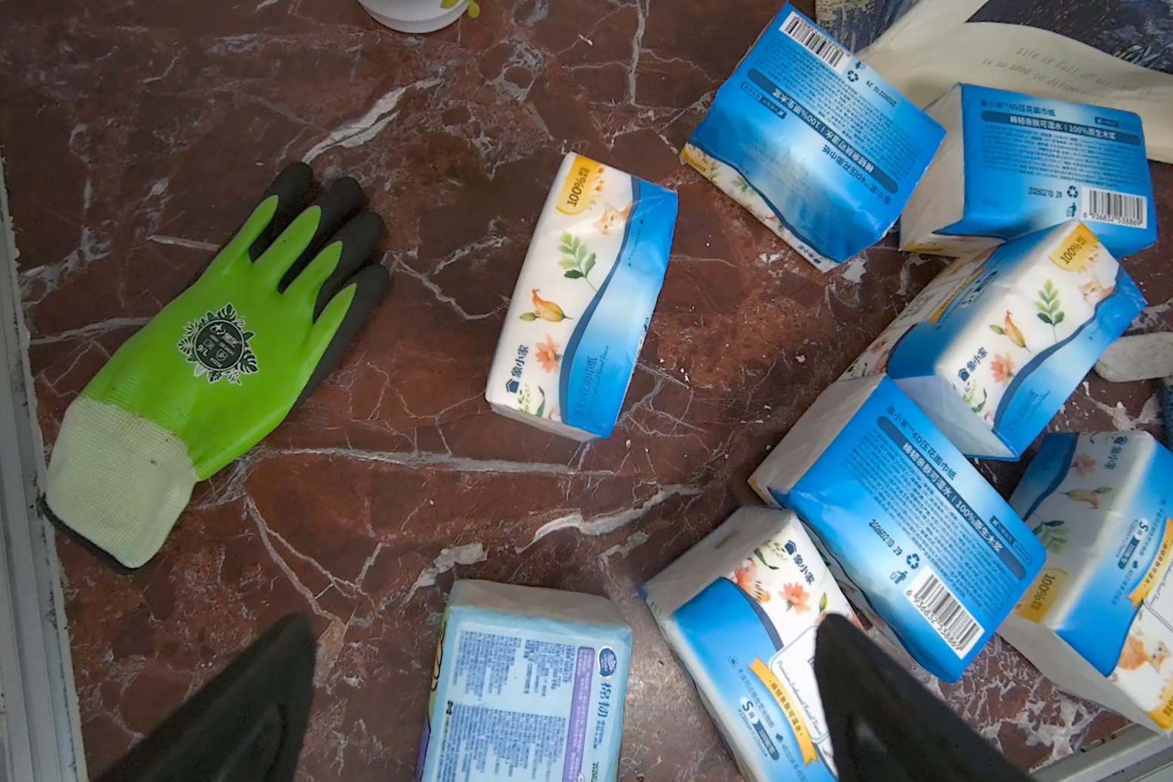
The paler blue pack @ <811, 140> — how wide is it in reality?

0.128 m

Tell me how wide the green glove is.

0.094 m

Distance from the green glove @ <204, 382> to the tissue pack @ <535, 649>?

0.239 m

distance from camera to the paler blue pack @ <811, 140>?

0.306 m

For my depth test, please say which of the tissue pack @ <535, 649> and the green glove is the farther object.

the green glove

